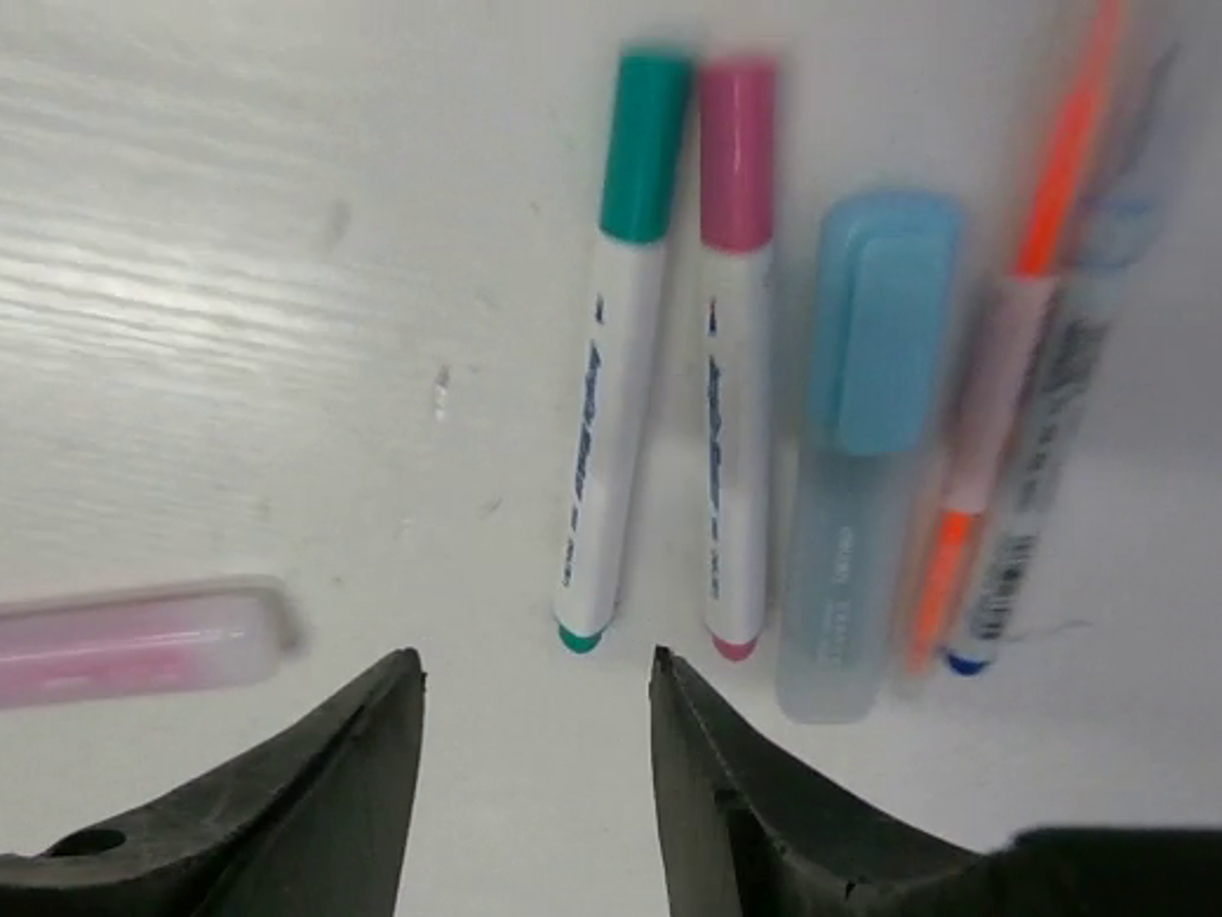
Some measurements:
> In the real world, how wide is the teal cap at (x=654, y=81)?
1.2 cm.
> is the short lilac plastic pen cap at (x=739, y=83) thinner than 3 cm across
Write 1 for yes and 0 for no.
1
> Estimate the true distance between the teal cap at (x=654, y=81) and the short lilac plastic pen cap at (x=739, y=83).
1.5 cm.
